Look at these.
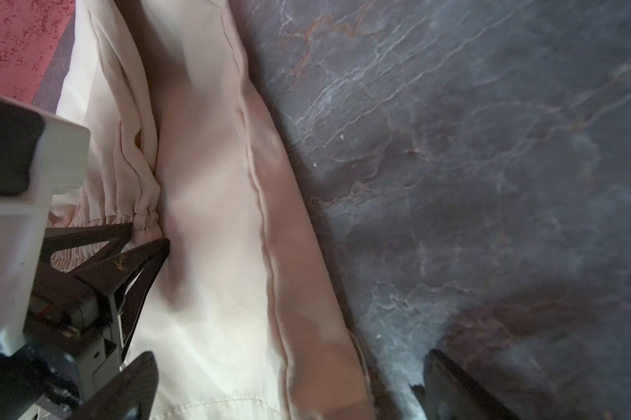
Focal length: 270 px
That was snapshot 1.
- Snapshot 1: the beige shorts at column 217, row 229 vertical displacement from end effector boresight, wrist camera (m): 0.003 up
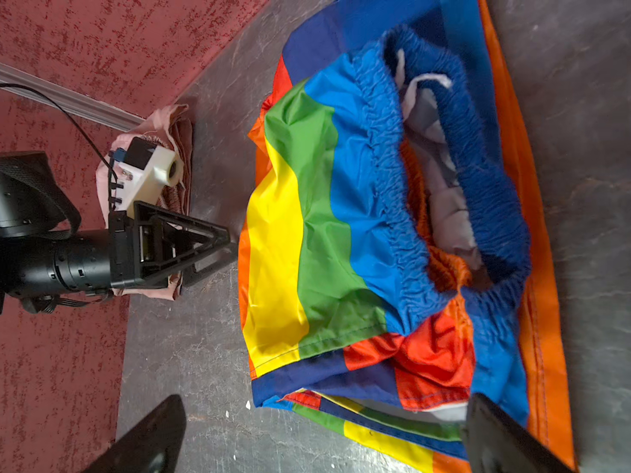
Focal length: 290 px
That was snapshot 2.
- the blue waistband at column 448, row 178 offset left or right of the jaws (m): 0.077 to the right
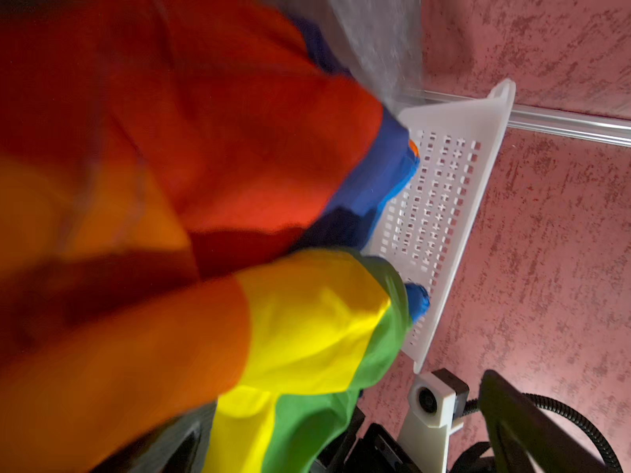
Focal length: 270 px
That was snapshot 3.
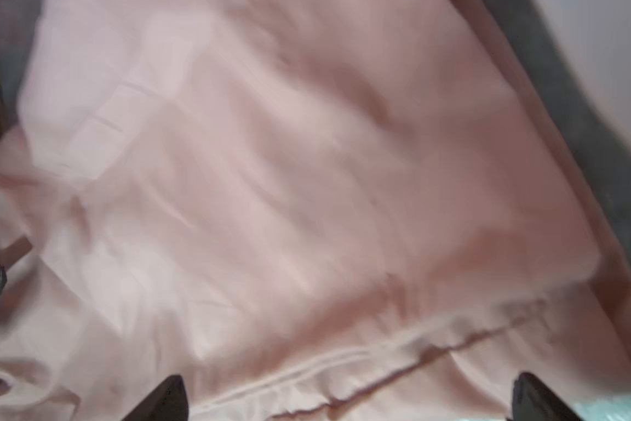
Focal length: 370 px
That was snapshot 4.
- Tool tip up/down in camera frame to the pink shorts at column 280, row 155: up
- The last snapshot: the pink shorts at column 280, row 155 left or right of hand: left
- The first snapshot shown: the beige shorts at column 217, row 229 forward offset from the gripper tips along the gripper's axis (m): 0.087
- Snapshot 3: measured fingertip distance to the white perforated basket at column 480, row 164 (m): 0.222
